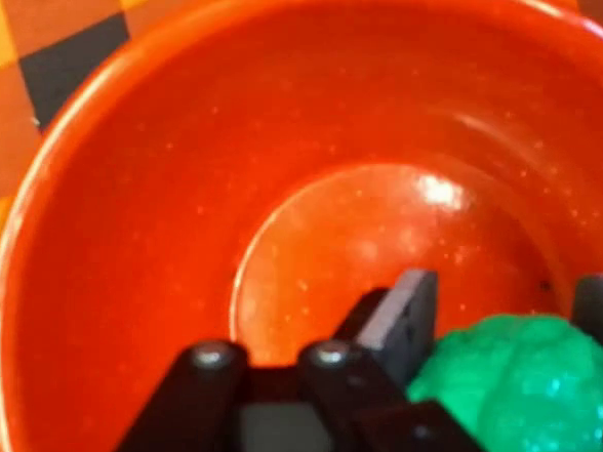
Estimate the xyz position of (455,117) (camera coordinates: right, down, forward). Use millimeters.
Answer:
(37, -26, 180)

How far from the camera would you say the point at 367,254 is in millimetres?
202

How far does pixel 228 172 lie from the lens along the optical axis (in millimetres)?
196

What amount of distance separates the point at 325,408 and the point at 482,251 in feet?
0.309

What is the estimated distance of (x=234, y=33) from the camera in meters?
0.159

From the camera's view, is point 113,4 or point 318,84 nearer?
point 318,84

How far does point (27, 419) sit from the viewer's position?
0.167m

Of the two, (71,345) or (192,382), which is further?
(71,345)

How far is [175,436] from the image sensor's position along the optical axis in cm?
10.4

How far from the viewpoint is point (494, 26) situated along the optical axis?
148 mm

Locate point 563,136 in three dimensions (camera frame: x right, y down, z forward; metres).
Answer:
(0.060, -0.020, 0.168)

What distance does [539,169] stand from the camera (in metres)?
0.179

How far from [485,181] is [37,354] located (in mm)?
113

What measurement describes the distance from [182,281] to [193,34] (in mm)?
70

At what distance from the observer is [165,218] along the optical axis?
7.57 inches

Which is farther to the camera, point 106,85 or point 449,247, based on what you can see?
point 449,247

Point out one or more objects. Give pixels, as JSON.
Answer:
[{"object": "broccoli", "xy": [543, 400]}]

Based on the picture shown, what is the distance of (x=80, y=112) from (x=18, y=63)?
100mm
